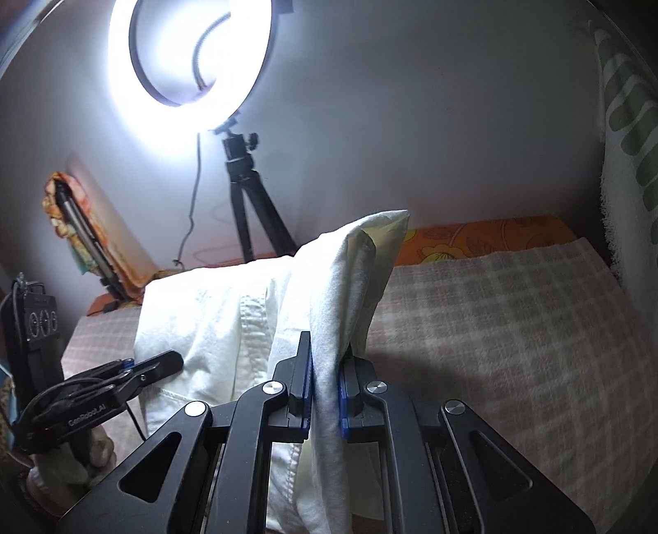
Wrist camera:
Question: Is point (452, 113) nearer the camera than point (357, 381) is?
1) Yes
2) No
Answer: 2)

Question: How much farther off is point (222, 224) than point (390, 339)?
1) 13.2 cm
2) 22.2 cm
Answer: 1)

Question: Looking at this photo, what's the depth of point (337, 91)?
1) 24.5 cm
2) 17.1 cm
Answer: 1)

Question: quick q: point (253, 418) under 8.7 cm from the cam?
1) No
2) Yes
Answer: 2)

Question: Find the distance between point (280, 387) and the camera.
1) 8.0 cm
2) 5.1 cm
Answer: 1)

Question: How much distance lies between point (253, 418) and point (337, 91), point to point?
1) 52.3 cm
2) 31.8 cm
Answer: 2)

